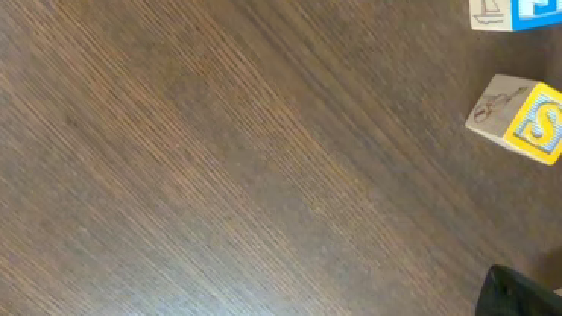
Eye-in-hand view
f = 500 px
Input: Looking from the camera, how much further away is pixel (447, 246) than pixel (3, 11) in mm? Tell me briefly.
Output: That's about 82 mm.
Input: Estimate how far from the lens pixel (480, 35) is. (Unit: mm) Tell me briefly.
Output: The camera is 259 mm from pixel (480, 35).
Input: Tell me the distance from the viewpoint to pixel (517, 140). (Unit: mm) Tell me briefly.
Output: About 244 mm from the camera.
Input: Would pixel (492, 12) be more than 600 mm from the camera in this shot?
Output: no
